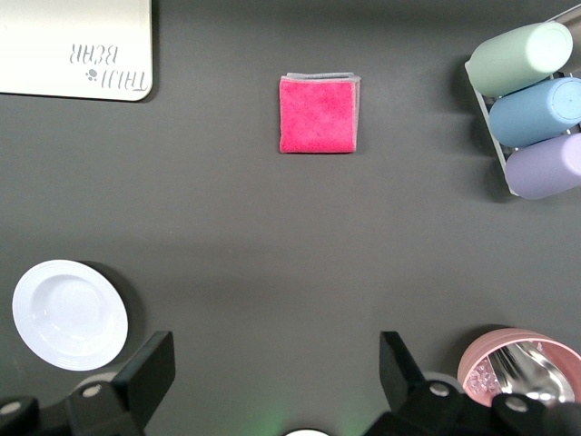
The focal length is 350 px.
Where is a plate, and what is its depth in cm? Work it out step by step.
Position in the image: (69, 313)
Opposite edges: (26, 272), (112, 358)
Apparent span = √((112 − 26)² + (358 − 272)²) = 122 px
Physical span ≈ 22.2 cm
Distance = focal length × physical span ÷ apparent span = 350 × 22.2 ÷ 122 = 63.7 cm
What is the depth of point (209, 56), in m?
0.560
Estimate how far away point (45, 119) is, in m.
0.605
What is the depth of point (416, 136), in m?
0.558
